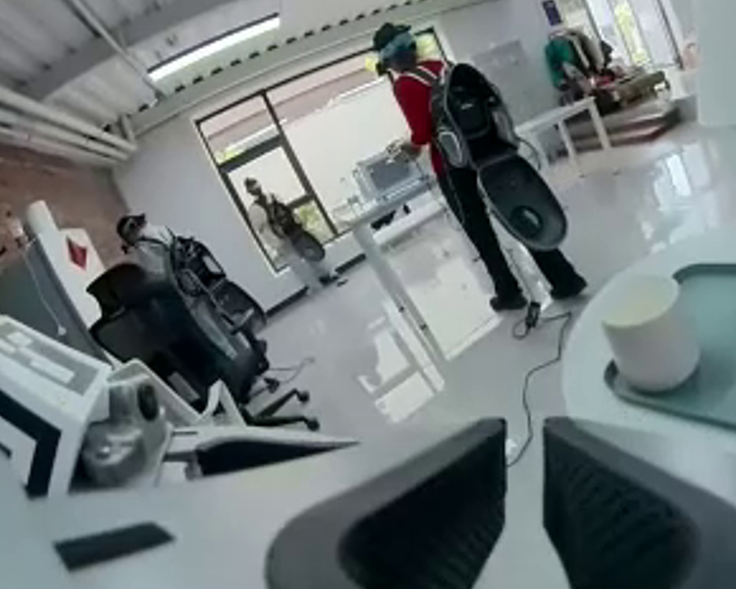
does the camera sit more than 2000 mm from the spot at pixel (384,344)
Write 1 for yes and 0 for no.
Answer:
1
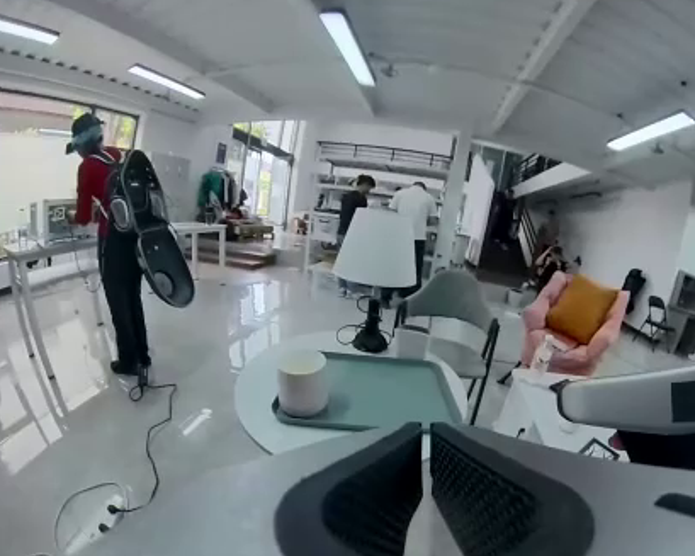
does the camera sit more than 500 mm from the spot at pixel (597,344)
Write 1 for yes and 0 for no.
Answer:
1
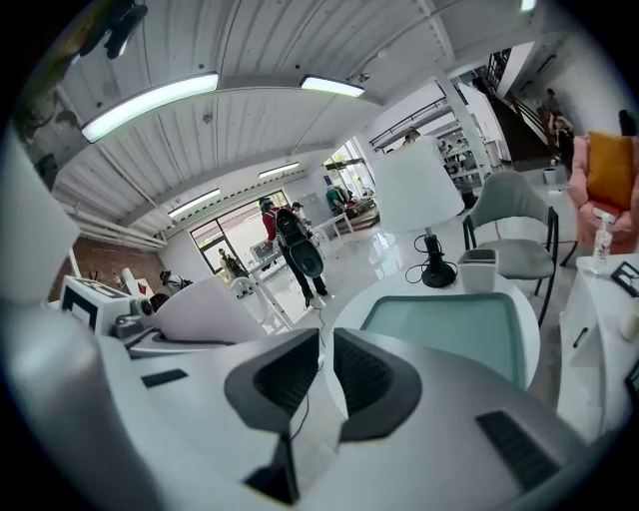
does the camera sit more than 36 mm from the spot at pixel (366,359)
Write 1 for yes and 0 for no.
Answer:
1
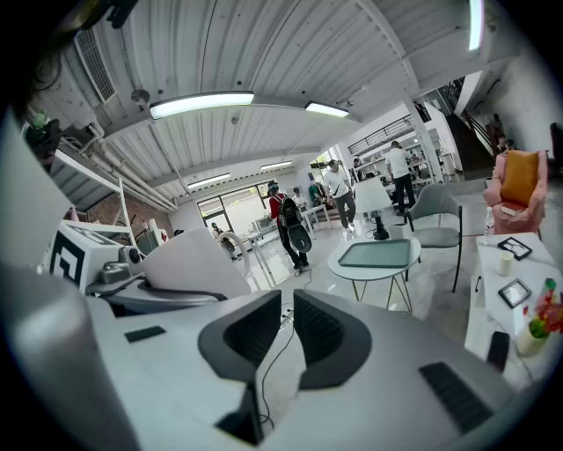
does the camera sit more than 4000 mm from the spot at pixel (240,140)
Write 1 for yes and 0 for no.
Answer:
0
